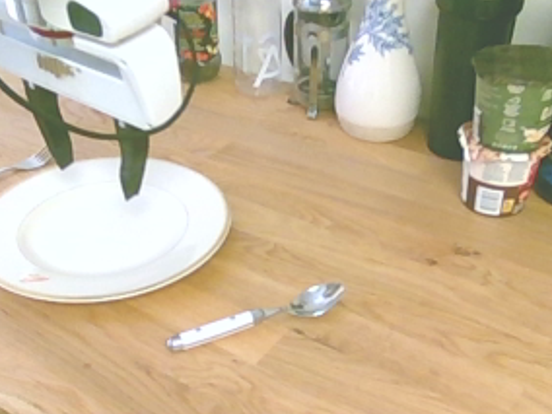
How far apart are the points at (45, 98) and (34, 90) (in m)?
0.01
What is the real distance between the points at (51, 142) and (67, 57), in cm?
12.1
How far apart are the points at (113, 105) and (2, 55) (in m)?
0.13
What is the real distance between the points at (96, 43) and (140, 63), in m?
0.04
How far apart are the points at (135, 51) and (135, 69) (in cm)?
1.3
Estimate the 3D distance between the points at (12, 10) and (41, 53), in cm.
5.7
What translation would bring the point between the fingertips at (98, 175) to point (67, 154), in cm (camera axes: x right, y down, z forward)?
-3.2, -2.2, 1.0
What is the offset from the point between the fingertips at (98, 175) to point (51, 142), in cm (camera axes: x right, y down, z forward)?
-4.2, -3.0, -0.7
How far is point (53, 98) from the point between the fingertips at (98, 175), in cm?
8.1
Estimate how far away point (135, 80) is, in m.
0.58
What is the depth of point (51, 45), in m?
0.63
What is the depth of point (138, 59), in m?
0.57
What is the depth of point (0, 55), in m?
0.67
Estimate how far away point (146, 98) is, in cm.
58.9
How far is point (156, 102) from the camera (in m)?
0.60
